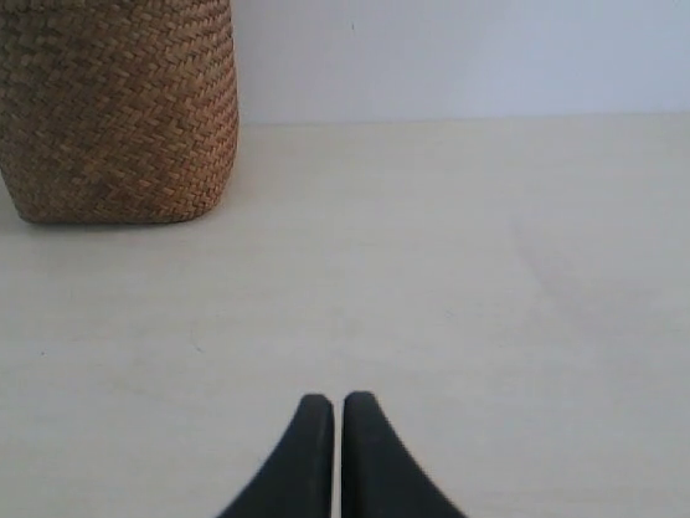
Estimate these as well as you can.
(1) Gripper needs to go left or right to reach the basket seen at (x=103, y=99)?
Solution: Left
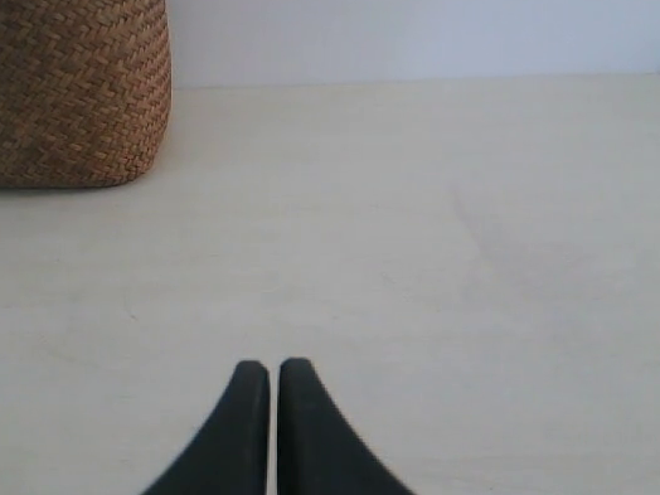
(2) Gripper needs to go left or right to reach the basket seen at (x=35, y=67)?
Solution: Left
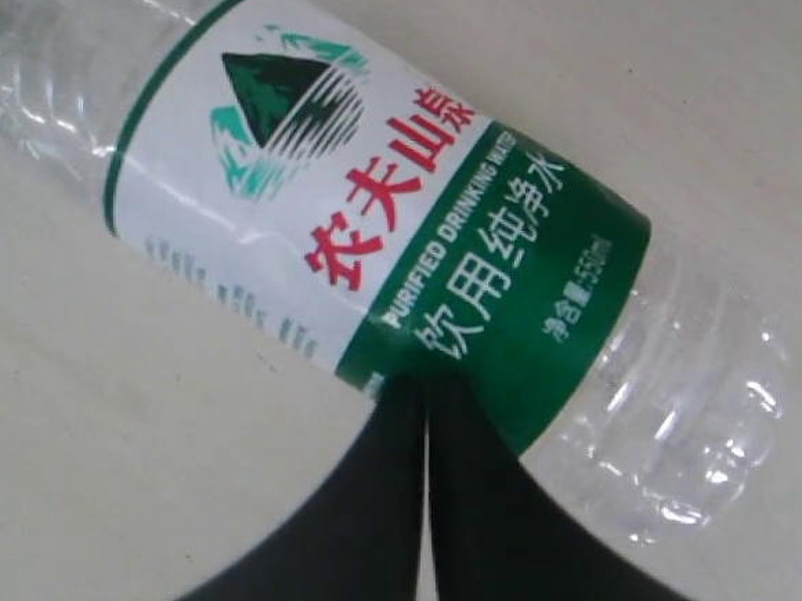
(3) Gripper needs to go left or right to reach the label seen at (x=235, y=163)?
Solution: Left
